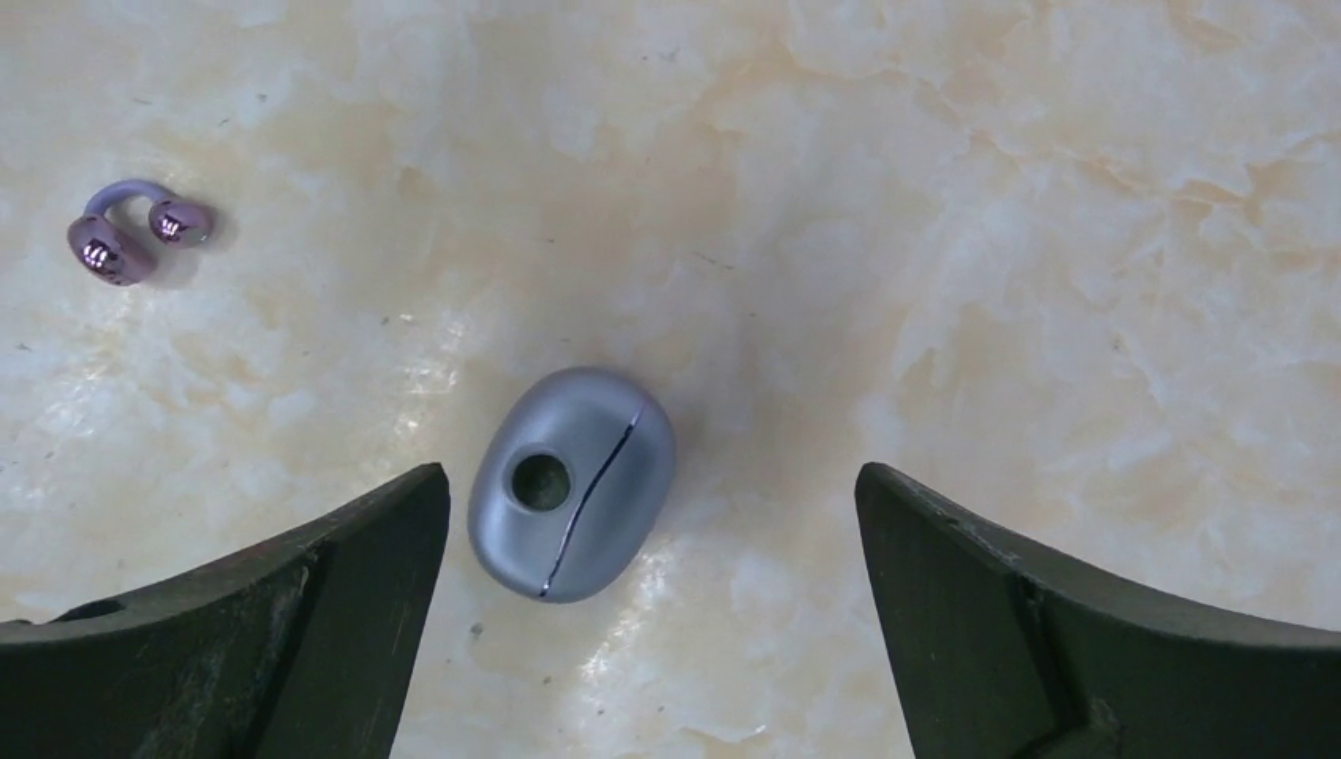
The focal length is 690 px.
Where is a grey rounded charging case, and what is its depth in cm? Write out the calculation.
Location: (574, 475)
Opposite edges: (518, 592), (625, 378)
Size in pixels = √((625 - 518)² + (592 - 378)²) = 239 px
True size ≈ 6.2 cm
Distance = focal length · true size / size in pixels = 690 · 6.2 / 239 = 17.9 cm
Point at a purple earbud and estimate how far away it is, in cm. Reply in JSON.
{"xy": [109, 253], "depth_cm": 16.7}
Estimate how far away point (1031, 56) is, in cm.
20.5
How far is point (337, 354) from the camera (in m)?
0.19
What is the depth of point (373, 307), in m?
0.19
